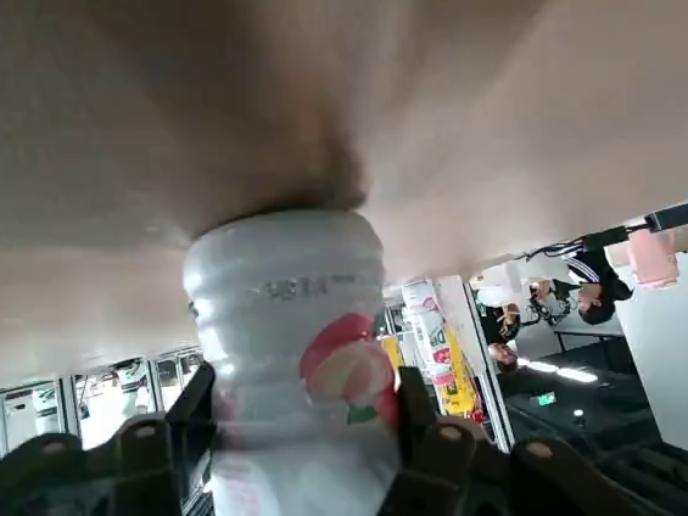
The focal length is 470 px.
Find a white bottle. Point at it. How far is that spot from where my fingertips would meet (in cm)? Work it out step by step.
Where the fingertips would meet: at (311, 383), depth: about 15.6 cm
White bottle: at (281, 285), depth: about 11.2 cm
Ahead = object depth - fingertip depth = 11.2 - 15.6 = -4.4 cm
Right of the fingertips: about -0.5 cm
Down from the fingertips: about -3.8 cm
Straight-line distance = sqrt(ahead^2 + right^2 + down^2) = sqrt((-4.4)^2 + (-0.5)^2 + (-3.8)^2) = 5.8 cm
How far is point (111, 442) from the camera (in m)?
0.11
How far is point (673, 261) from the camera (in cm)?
107.0
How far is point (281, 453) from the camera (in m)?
0.11
